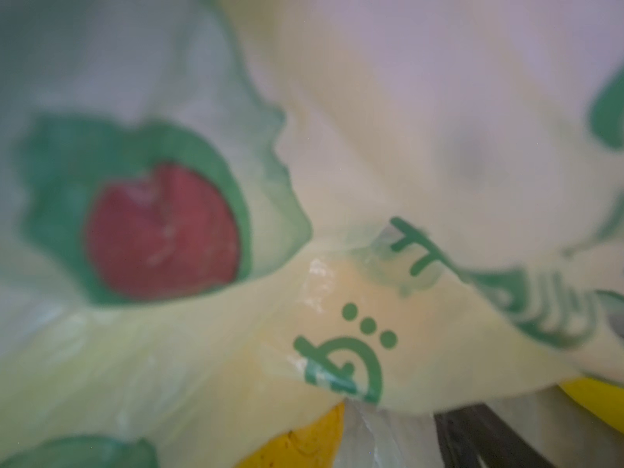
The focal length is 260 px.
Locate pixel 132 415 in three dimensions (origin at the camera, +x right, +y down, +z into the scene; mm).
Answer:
(-48, 45, 72)

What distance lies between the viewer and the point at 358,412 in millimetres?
146

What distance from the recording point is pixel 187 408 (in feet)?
0.299

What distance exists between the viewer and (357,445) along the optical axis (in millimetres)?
142

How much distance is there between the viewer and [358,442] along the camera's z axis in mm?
142

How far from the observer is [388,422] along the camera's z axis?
0.144 meters

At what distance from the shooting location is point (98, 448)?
0.300ft

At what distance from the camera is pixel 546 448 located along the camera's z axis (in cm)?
13.5

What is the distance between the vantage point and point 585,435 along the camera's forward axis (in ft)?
0.444

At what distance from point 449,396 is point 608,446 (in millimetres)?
129

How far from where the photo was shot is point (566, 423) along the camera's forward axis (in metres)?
0.137

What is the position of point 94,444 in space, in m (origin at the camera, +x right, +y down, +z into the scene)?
(-0.075, 0.068, 0.092)

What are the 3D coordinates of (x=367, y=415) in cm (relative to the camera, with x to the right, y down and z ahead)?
(3.0, 9.3, 14.6)
